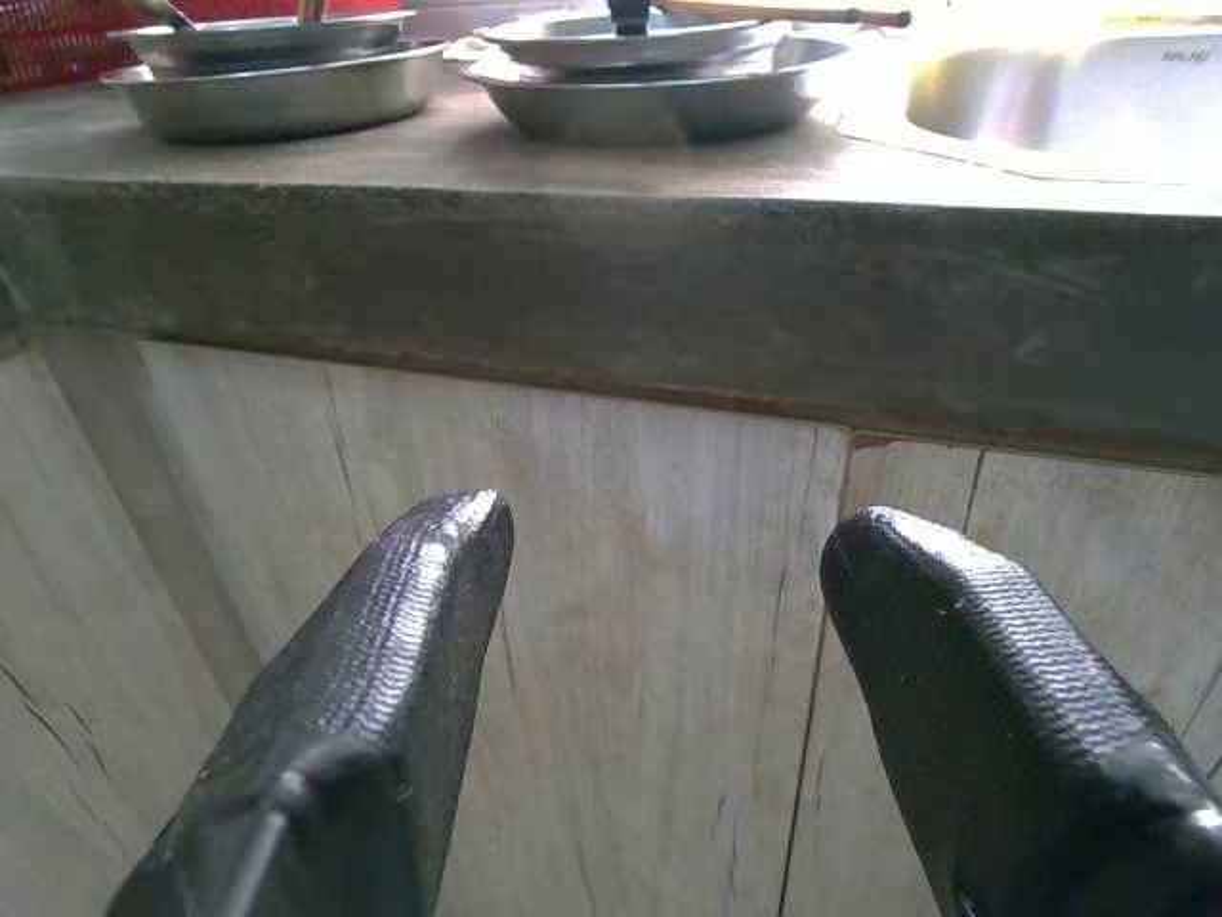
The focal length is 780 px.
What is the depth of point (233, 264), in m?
0.350
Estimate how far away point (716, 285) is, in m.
0.281
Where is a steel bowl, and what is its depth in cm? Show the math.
Position in the image: (384, 86)
Endpoints: (137, 109), (435, 81)
Apparent size = sqrt((435 - 137)**2 + (109 - 81)**2) = 299 px
Real size ~ 15.6 cm
Depth = focal length * real size / apparent size = 780 * 15.6 / 299 = 40.7 cm
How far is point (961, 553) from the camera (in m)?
0.082
